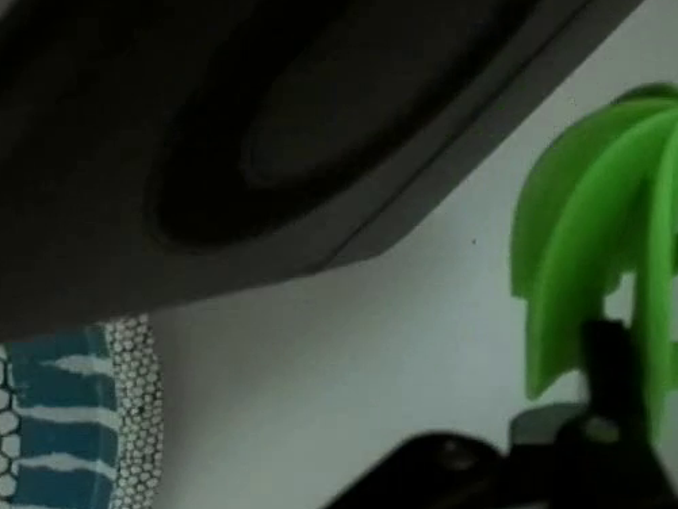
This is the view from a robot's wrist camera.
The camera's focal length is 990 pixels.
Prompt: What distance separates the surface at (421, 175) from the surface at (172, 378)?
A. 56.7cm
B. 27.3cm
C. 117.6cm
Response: B

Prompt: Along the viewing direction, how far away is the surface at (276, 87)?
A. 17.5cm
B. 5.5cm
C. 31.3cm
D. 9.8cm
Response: A

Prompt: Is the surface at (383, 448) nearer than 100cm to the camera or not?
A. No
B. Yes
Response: B

